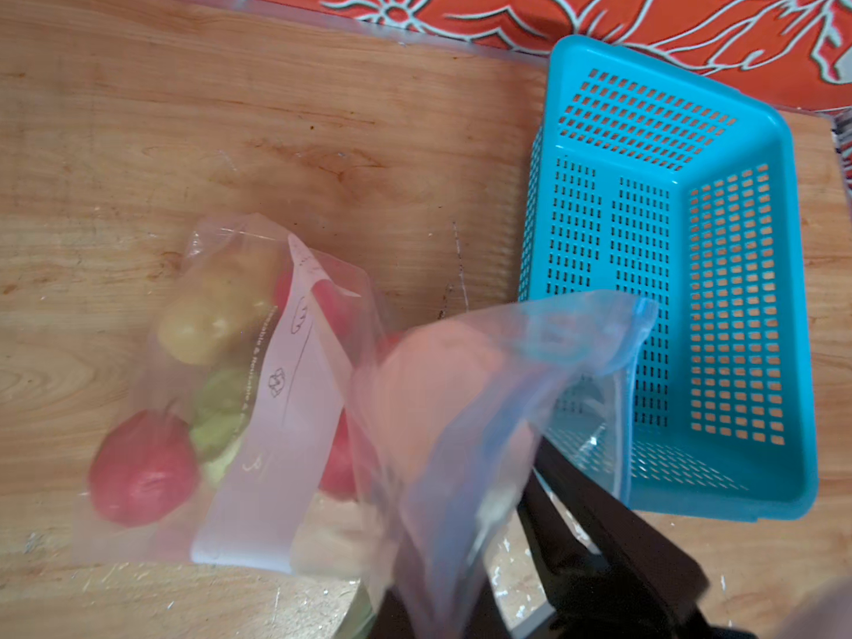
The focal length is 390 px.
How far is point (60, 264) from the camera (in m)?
0.32
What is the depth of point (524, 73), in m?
0.46
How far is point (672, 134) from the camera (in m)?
0.42
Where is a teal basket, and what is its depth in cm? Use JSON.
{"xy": [665, 197], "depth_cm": 46.6}
